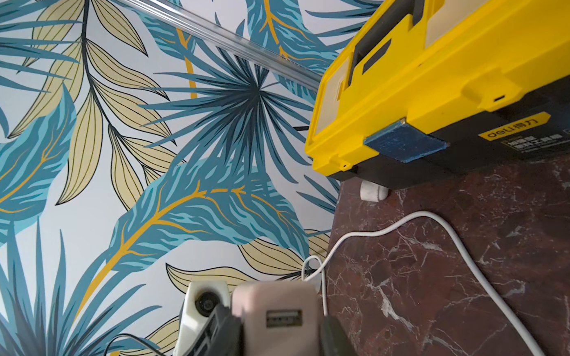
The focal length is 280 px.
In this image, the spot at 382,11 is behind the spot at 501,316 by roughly 4.8 cm.
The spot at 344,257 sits 57.3 cm from the camera.
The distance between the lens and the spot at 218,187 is 65.1 cm.
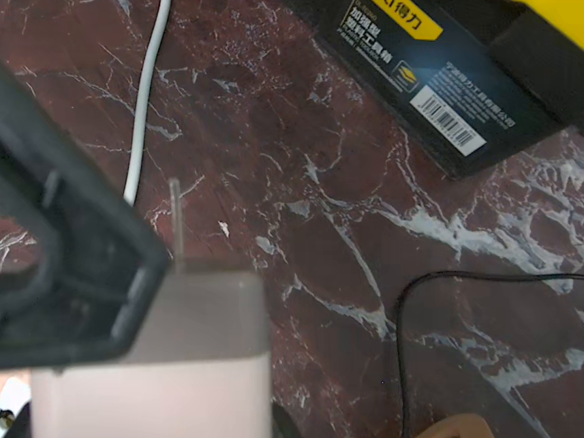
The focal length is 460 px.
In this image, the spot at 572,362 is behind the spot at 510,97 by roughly 6.5 cm.
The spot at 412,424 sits 28.8 cm from the camera.
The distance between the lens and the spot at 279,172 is 30.5 cm.
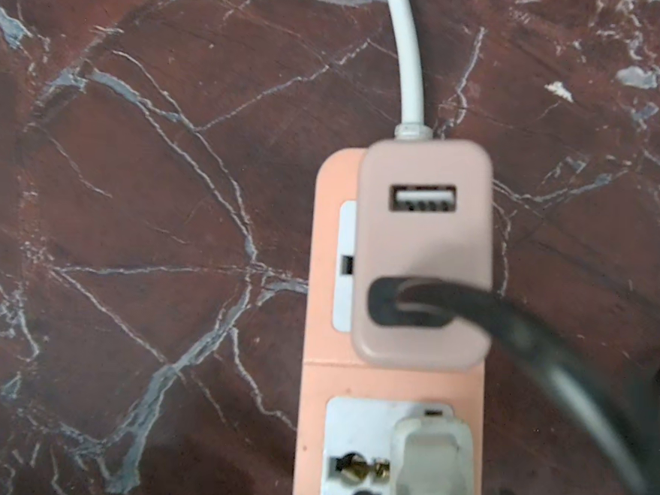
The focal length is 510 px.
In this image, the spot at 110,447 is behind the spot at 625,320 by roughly 4.4 cm.
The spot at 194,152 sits 19.4 cm from the camera.
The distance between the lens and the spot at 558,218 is 15.5 cm.
